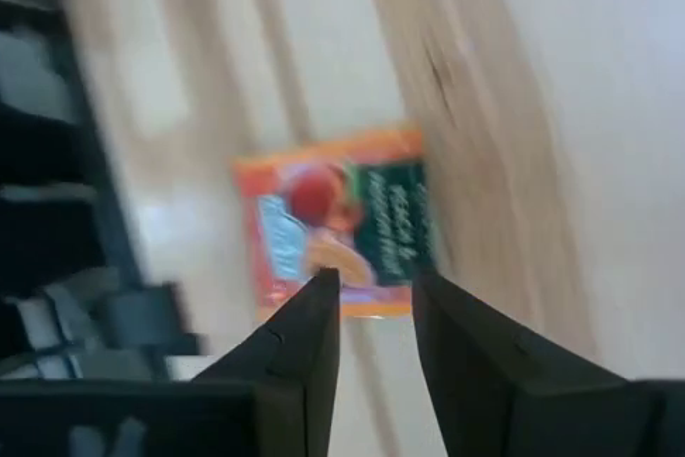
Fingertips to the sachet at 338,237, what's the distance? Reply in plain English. From the end effector fingertips to the sachet at 338,237 it is 57 mm.
